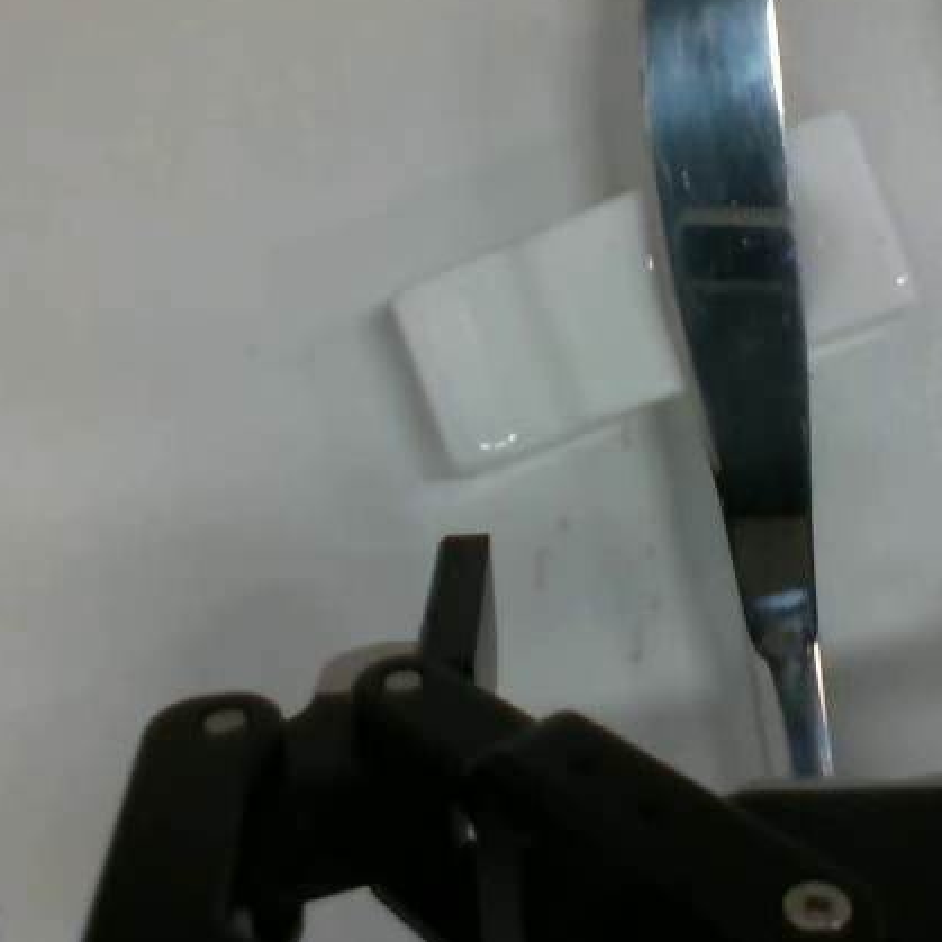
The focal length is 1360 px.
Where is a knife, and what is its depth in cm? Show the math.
Position in the image: (709, 21)
Edge pixels: (682, 331), (803, 318)
Apparent size = sqrt((803 - 682)^2 + (331 - 318)^2) = 122 px
True size ≈ 1.8 cm
Distance from the camera = focal length * true size / apparent size = 1360 * 1.8 / 122 = 20.1 cm
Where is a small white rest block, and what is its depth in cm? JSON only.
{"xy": [538, 342], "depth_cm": 20.6}
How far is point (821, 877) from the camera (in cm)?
9.5
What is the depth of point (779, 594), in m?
0.208
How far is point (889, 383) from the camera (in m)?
0.212
